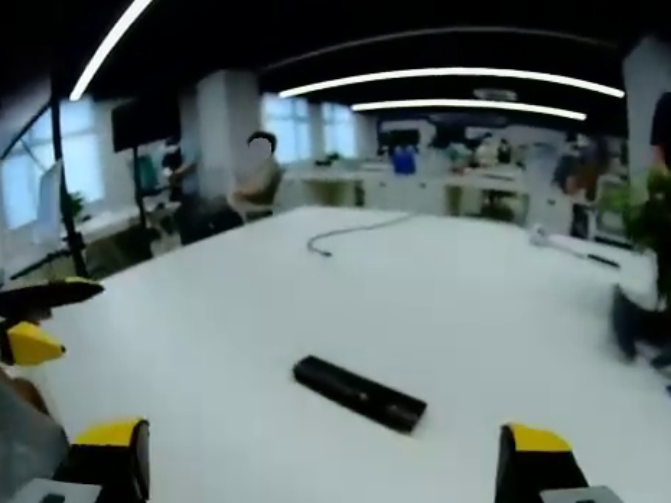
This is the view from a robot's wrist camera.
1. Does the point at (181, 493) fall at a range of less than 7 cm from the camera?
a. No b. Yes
a
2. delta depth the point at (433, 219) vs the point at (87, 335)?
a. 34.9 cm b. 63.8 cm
b
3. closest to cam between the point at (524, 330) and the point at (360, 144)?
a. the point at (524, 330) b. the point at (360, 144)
a
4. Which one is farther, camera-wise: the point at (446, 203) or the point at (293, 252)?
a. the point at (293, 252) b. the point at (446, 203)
b
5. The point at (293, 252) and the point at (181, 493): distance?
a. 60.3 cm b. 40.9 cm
a
